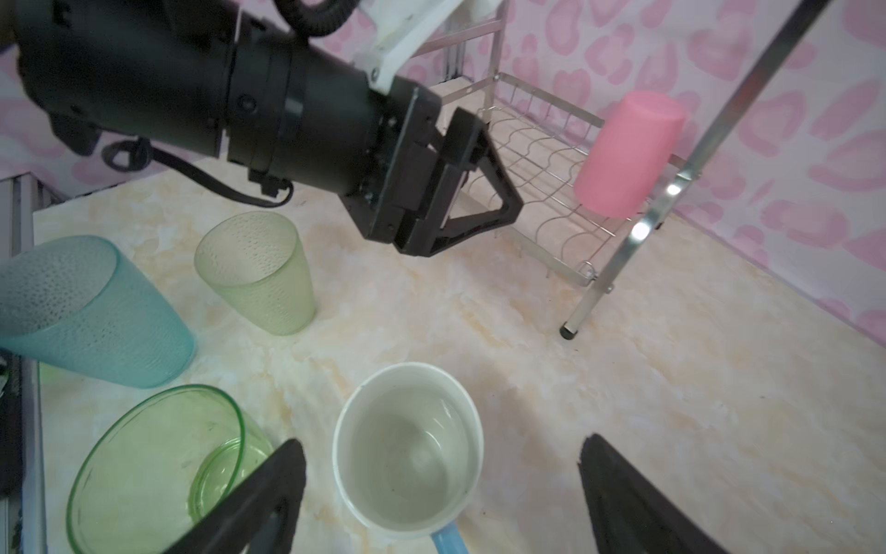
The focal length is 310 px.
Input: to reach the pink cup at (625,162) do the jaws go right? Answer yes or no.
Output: Yes.
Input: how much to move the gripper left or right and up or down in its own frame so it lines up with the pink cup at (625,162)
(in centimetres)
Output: In the gripper's frame, pointing the fingers straight at the pink cup at (625,162) calls for a shift of 19.7 centimetres to the right and 4.4 centimetres up.
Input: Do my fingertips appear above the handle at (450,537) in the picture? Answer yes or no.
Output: Yes.
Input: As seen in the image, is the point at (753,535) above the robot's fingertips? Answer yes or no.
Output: No.
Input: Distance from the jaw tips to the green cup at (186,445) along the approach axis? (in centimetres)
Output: 9.0 centimetres.
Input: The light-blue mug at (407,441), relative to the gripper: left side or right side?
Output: My answer: left.
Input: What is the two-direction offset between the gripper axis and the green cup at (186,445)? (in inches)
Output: The sideways and vertical offset from the gripper's axis to the green cup at (186,445) is 7.2 inches to the left and 4.5 inches down.
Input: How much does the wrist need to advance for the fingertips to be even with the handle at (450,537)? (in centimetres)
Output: Still 2.2 centimetres.
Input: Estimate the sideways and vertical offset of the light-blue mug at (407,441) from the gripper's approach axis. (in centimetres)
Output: It's 2.6 centimetres to the left and 14.8 centimetres down.
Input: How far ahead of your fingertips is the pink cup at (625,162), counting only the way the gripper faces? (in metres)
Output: Approximately 0.275 metres.
